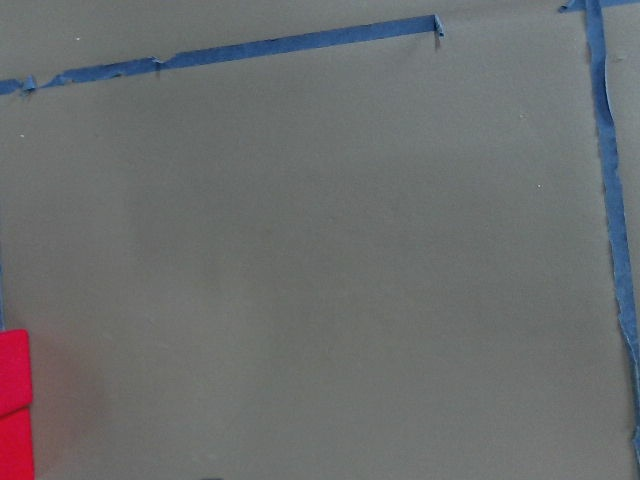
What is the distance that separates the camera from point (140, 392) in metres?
0.302

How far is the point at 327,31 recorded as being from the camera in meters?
0.294

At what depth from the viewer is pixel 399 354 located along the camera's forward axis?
283mm

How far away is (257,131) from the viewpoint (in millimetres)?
298

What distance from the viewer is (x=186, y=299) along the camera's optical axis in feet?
0.986

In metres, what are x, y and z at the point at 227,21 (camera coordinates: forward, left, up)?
(0.302, 0.061, 0.142)

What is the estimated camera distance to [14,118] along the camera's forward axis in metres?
0.319

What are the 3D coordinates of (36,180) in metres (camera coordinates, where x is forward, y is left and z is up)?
(0.315, 0.195, 0.040)

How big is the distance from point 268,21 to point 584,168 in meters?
0.215

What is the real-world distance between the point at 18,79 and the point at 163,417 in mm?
252

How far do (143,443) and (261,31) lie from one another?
27.9 cm

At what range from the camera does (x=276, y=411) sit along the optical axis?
29.1 centimetres

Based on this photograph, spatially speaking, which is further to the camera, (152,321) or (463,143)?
(152,321)

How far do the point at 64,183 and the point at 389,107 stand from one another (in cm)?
22.2

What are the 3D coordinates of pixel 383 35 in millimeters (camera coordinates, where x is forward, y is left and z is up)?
(289, -39, 127)

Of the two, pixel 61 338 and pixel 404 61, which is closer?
pixel 404 61

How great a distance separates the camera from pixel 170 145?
0.999 feet

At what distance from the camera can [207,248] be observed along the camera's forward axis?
30.0 centimetres

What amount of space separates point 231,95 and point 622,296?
268 mm

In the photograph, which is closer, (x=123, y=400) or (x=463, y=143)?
(x=463, y=143)

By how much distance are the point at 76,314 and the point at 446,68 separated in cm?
28.8
